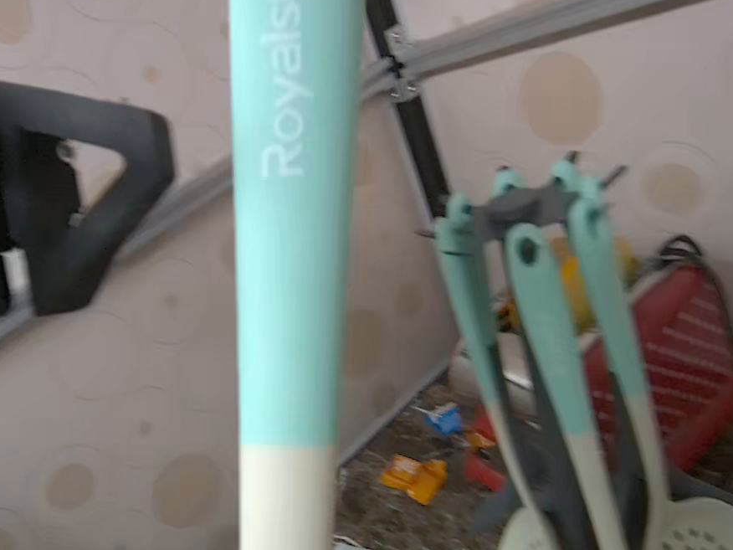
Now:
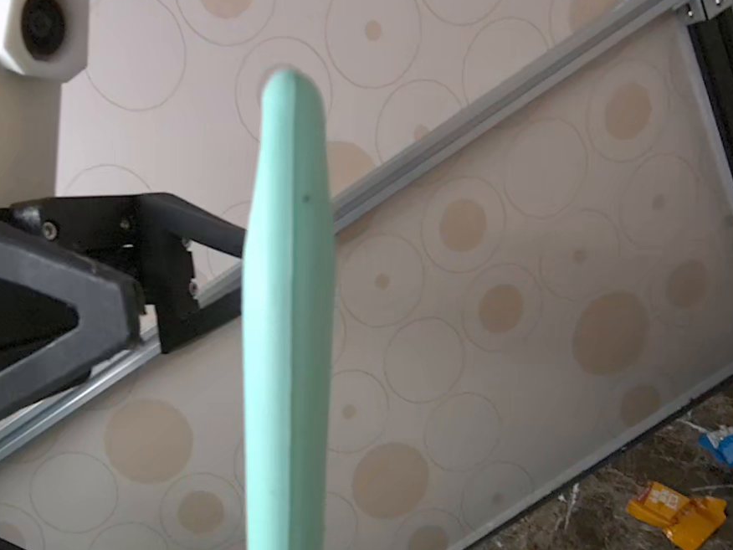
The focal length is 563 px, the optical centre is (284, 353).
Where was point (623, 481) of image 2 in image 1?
[376, 459]
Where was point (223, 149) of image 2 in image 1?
hidden
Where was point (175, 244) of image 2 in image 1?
moved
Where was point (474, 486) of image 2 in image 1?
hidden
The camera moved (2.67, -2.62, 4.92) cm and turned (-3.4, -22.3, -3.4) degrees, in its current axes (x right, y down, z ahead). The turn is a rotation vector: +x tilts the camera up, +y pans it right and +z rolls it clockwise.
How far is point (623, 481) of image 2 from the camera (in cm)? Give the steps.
Same point in image 1: (376, 459)
Lens distortion: small, but non-square pixels can throw off triangulation
Depth by eye ≈ 65.8 cm
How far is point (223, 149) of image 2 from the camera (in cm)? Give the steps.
Same point in image 1: hidden, so can't triangulate
Depth by eye ≈ 60.6 cm
